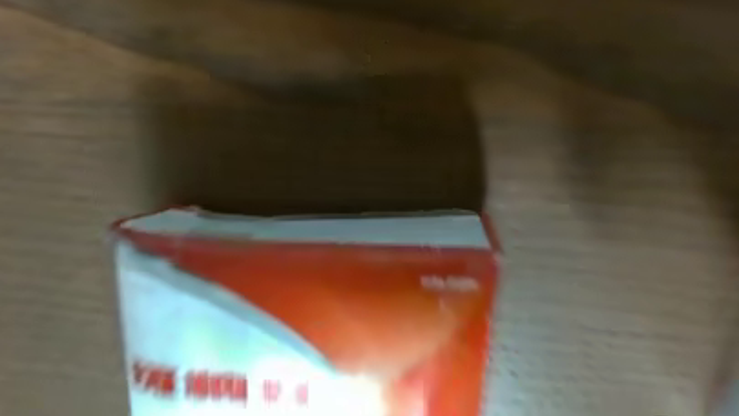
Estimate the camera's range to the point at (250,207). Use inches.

I'd estimate 5.2in.

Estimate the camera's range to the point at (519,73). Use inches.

I'd estimate 4.8in.

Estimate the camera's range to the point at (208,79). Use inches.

I'd estimate 4.9in.

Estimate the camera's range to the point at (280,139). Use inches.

I'd estimate 5.0in.

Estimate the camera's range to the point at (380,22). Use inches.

I'd estimate 4.8in.

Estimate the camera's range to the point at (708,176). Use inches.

I'd estimate 5.0in.

